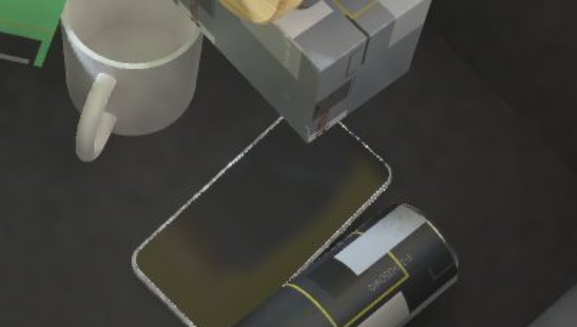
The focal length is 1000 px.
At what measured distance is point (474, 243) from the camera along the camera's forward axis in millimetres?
575

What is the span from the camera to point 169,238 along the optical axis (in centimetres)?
53.9

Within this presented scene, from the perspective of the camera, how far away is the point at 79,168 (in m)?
0.555

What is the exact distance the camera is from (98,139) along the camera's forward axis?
0.535 metres

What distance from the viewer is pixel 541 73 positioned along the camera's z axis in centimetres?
57.2

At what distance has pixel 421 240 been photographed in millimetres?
513

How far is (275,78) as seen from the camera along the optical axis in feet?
1.527

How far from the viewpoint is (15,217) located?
539 mm

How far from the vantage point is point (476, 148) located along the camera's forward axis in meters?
0.599
